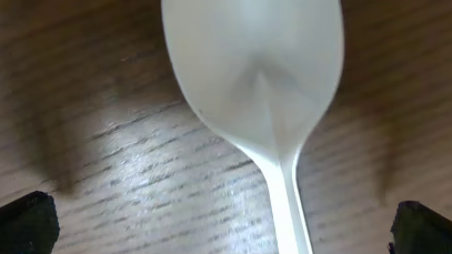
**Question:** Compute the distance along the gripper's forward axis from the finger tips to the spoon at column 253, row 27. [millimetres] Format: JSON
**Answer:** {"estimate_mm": 10}

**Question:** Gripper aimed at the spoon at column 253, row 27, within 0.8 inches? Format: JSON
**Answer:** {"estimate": false}

